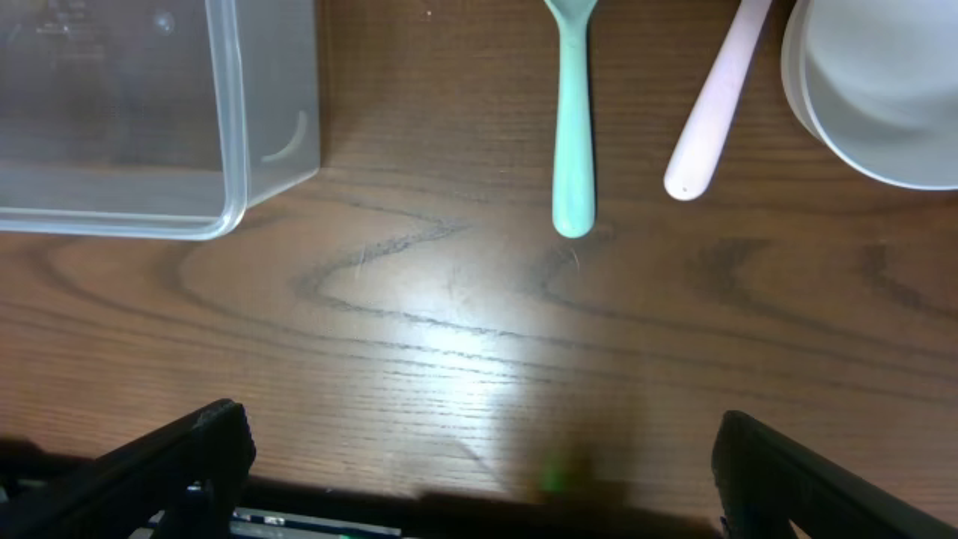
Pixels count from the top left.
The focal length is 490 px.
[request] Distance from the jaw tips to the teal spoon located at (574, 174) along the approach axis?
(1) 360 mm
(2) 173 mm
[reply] 2
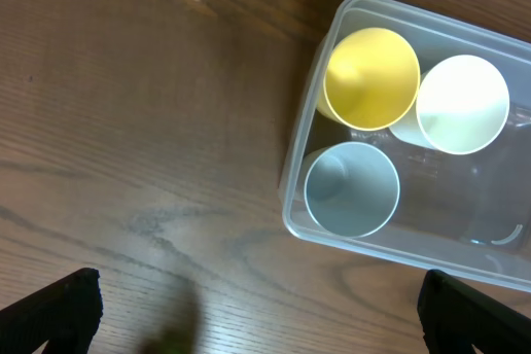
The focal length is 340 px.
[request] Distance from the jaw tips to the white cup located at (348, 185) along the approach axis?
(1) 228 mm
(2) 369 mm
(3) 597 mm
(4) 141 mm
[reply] 1
